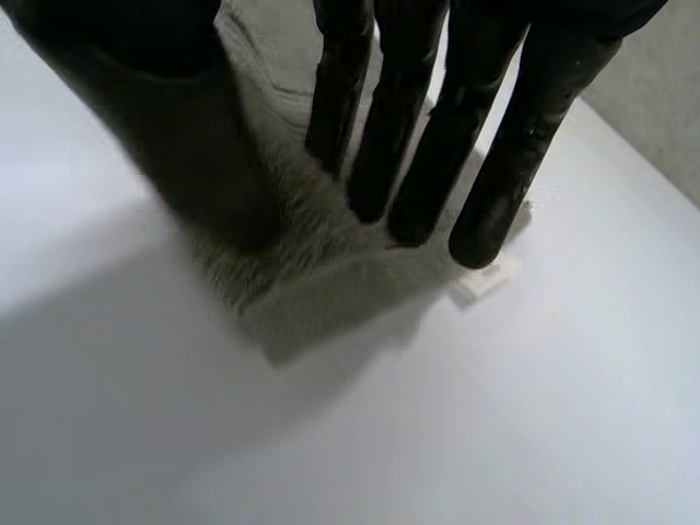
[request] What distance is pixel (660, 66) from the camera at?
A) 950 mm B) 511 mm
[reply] B
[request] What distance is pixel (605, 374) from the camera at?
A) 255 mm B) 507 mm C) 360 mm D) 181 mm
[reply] A
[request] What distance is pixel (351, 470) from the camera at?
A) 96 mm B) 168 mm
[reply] B
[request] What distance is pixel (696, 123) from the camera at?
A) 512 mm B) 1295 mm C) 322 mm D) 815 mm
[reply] A
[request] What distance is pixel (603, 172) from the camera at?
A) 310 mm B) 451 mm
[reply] B
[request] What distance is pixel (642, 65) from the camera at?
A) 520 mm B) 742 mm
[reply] A
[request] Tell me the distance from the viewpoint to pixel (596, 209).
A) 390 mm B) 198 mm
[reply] A
